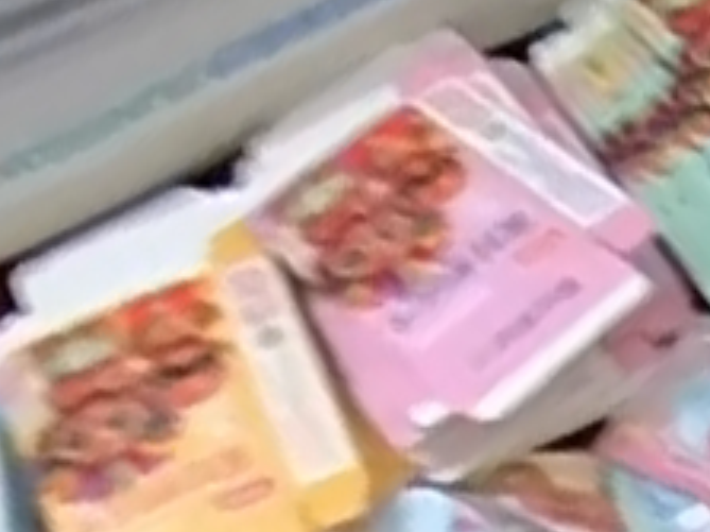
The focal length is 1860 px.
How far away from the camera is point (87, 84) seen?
620mm

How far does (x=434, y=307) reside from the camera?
0.531 m

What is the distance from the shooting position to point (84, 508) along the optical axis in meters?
0.532

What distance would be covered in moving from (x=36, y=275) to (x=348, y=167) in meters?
0.103

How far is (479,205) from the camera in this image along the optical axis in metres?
0.552

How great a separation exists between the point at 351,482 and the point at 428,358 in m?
0.040

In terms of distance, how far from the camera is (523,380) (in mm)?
508

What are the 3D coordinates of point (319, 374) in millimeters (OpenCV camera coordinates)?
(-10, 31, 546)

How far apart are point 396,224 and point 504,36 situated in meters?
0.105

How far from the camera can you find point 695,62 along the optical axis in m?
0.579

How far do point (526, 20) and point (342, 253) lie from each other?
4.83 inches

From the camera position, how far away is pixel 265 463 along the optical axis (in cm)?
52.5

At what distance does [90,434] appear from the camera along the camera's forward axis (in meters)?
0.550

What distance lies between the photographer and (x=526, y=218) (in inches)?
21.31

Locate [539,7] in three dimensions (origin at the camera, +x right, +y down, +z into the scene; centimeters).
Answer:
(6.2, -8.7, 62.7)

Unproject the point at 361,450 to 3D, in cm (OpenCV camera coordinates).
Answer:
(0.2, 5.2, 52.8)
